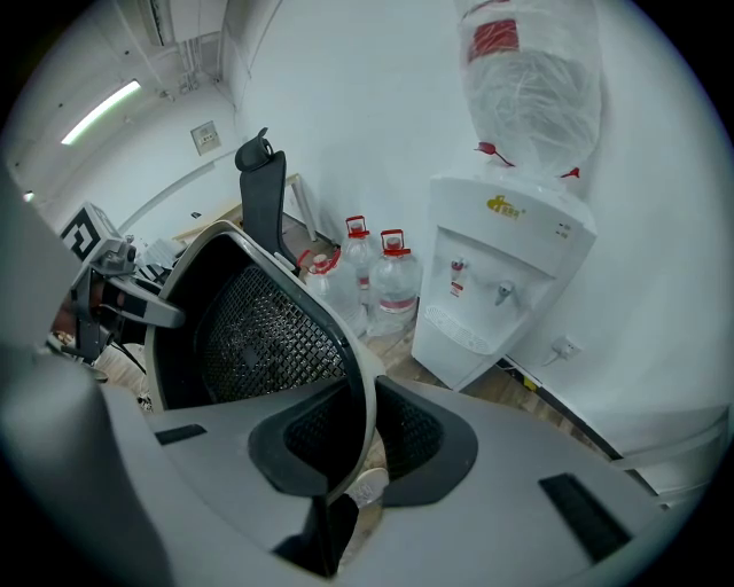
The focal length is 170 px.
The point at (349, 216) — depth (centimetres)?

105.3 centimeters

The point at (320, 179) — depth (centimetres)?

105.5 centimeters

The point at (492, 275) — depth (centimetres)?

28.4 centimeters

The point at (328, 232) — depth (centimetres)?

144.5 centimeters

The point at (457, 171) — depth (centimetres)?

24.7 centimeters

The point at (526, 281) — depth (centimetres)?

23.1 centimeters

What's the straight distance from the point at (320, 179) over to the point at (523, 305) (centimetres)?

129.8 centimeters

